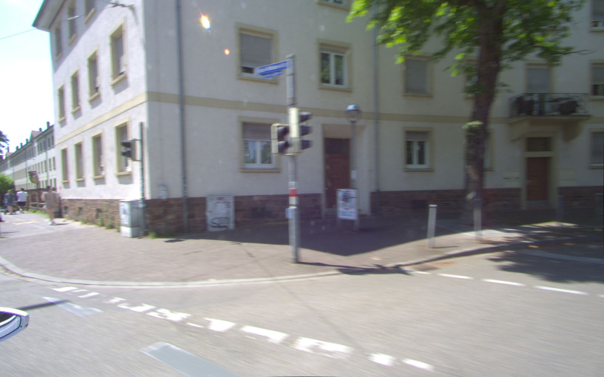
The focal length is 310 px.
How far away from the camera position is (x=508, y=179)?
13872 millimetres

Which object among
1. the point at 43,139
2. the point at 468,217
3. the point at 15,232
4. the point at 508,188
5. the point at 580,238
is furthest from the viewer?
the point at 43,139

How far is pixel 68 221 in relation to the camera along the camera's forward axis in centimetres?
1381

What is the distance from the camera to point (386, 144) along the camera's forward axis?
1258 cm

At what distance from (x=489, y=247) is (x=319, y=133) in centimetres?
665

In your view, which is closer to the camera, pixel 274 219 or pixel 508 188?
pixel 274 219

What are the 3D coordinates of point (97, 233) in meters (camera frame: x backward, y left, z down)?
(-10.14, 6.72, 1.25)

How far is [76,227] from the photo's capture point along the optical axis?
11665 mm

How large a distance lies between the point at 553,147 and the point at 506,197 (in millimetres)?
3273

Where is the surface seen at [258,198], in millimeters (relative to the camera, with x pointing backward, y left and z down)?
(-10628, 1497, 131)

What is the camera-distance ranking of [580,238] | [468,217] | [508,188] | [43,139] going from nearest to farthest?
[580,238] → [468,217] → [508,188] → [43,139]

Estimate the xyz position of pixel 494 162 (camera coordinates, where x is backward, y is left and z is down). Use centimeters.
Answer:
(-1379, -860, -136)

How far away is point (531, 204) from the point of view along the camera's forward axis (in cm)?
1432

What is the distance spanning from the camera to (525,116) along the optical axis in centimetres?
1292

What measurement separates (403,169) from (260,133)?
6097 millimetres

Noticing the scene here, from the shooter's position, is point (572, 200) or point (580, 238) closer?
point (580, 238)

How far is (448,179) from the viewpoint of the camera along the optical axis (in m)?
13.3

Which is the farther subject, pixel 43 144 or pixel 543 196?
pixel 43 144

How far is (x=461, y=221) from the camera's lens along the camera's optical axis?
10066 millimetres

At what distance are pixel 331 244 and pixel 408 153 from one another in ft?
30.5

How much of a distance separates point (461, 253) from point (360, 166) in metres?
6.30

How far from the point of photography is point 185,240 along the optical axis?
848 centimetres

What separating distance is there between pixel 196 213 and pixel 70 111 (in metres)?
10.3
